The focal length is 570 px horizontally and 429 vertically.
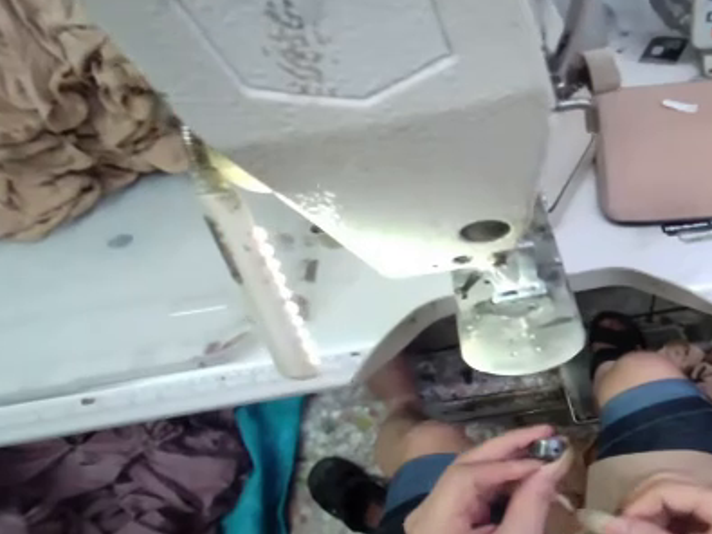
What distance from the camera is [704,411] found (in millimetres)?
453

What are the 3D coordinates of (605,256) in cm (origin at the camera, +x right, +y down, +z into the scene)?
(20.2, -1.3, 43.8)

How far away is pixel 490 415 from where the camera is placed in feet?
3.712

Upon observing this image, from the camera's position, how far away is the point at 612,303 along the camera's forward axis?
1118mm

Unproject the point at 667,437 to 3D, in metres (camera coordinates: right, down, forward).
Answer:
(0.281, 0.212, 0.464)

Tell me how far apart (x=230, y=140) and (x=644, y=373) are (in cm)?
49.6

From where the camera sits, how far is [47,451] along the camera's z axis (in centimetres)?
116.1

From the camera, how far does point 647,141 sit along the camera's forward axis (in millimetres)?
489

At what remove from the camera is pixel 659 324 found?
1.017 metres

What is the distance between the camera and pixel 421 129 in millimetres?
148

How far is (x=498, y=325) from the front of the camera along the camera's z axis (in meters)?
0.292

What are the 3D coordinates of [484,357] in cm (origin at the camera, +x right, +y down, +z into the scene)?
(6.4, 6.2, 28.7)

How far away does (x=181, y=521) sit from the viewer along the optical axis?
1.244 m
